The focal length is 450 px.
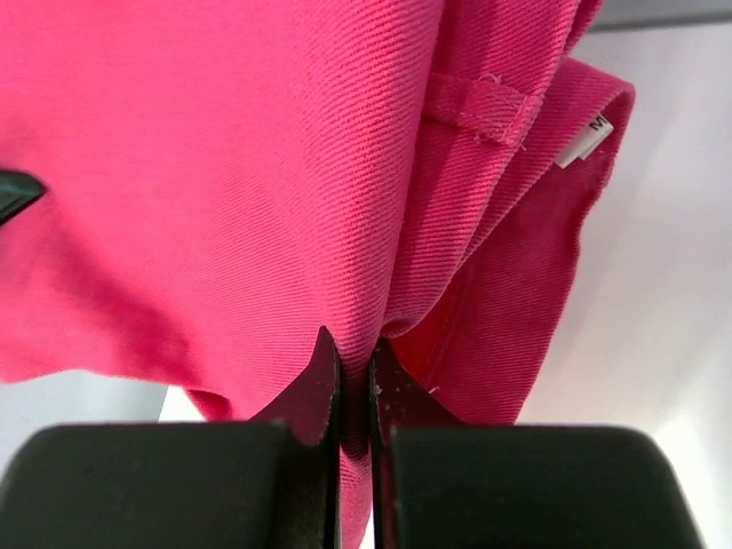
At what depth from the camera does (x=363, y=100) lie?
95mm

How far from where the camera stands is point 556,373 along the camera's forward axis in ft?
0.753

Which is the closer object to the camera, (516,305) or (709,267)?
(516,305)

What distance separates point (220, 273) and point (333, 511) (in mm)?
144

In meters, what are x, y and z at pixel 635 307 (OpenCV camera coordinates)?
(0.128, 0.015, 0.208)

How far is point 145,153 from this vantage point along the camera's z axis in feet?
0.660

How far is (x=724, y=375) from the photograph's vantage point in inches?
7.10

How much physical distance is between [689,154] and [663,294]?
6.6 centimetres

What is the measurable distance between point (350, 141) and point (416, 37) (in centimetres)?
2.5

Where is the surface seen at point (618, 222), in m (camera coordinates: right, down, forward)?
(0.126, -0.026, 0.221)

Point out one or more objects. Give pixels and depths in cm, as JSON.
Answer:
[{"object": "small white size label", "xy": [588, 138], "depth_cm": 13.0}]

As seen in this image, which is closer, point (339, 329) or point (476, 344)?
point (339, 329)

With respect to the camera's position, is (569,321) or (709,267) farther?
(569,321)

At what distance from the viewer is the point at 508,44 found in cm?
10.4

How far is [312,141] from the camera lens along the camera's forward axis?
0.106 metres

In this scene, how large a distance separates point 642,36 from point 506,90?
0.185 m

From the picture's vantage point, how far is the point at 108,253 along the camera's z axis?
251mm

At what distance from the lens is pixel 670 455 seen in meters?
0.189
